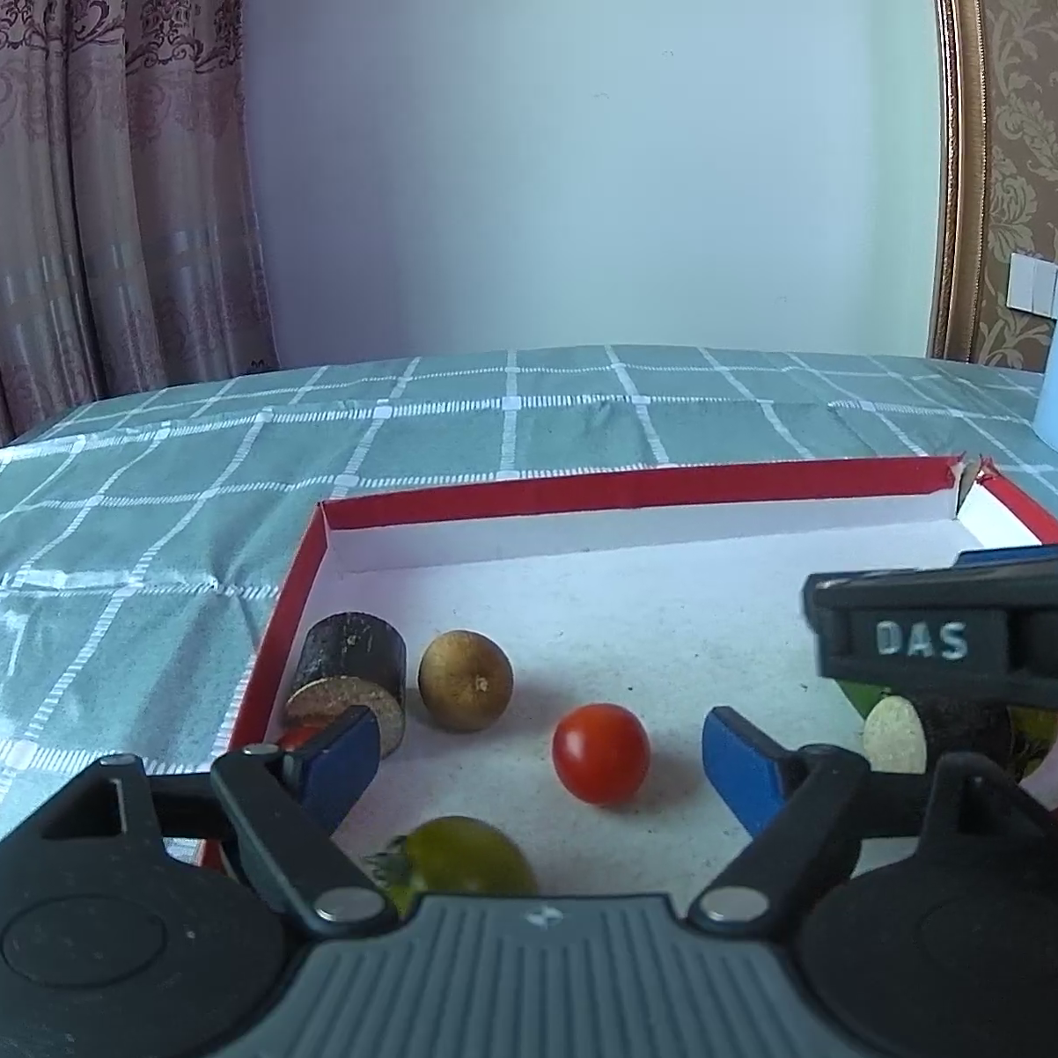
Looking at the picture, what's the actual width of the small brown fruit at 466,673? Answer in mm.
about 28 millimeters
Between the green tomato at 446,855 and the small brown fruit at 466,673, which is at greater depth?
the small brown fruit
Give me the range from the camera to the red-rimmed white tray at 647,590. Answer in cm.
about 25.6 centimeters
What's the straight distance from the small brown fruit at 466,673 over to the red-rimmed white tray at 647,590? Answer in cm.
about 9.6 centimeters
